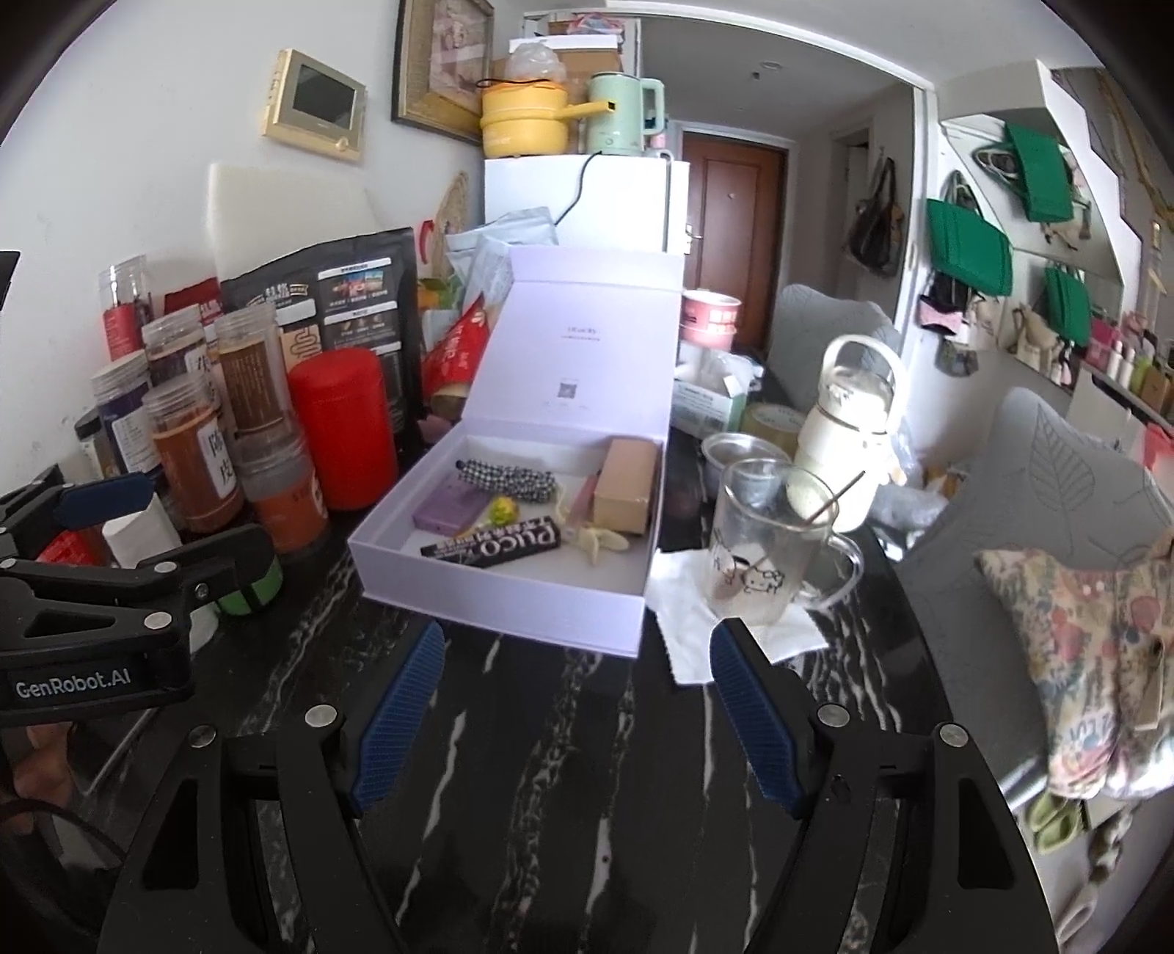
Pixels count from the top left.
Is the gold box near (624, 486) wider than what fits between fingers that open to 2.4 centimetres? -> Yes
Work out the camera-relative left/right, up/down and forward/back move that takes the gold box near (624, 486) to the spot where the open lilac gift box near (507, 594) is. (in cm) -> 8.6 left, then 7.5 down, then 7.9 back
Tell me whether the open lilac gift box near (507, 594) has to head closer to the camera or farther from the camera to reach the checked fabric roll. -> farther
